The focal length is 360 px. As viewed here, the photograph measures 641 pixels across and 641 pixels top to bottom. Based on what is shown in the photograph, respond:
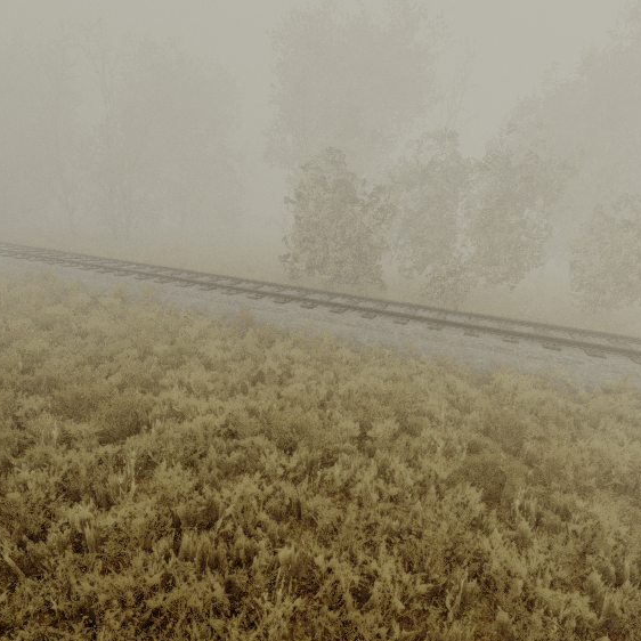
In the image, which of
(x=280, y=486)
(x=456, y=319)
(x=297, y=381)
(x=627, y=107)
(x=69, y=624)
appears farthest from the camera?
(x=627, y=107)

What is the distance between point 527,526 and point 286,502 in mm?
2814

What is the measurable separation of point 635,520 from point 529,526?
1.30m

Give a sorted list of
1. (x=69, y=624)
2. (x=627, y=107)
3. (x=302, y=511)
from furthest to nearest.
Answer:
(x=627, y=107) > (x=302, y=511) > (x=69, y=624)

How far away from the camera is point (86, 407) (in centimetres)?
581

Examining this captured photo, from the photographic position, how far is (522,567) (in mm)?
3233

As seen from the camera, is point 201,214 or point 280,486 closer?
point 280,486

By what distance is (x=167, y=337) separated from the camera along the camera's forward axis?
30.2ft

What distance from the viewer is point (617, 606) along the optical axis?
3.00 meters

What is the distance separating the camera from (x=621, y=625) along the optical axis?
3.10 meters

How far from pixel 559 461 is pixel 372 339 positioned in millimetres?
5280

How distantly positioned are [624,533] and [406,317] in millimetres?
7581

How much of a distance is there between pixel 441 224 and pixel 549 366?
1066 centimetres

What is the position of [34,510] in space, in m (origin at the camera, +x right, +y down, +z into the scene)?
(-2.86, 1.92, 3.72)

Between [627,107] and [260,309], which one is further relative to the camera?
[627,107]

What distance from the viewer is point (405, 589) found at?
3.43 metres

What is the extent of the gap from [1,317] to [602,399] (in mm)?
14595

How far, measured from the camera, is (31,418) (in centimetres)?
583

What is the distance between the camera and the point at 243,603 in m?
3.32

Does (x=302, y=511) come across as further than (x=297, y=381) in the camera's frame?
No

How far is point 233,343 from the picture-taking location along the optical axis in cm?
932

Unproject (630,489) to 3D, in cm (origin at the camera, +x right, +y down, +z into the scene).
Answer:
(442, 241, 489)
